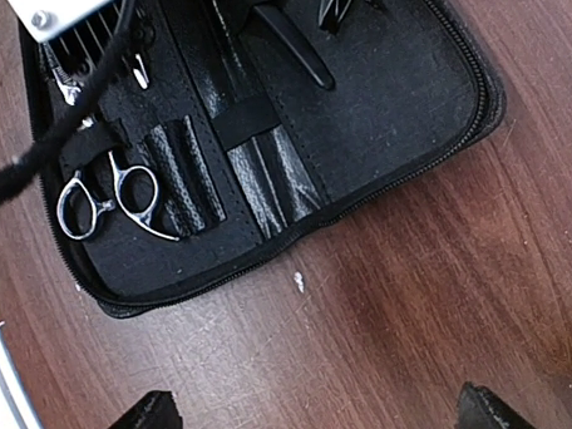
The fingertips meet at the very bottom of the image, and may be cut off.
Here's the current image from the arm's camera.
Input: how far are the fingertips from the zip case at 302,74?
Output: 5.4 inches
Input: How far must you still advance to be level with the scissors at 97,203?
Output: 4.3 inches
Input: how far left or right do the fingers have to go to be in line with the scissors at 97,203
Output: left 4.2 inches
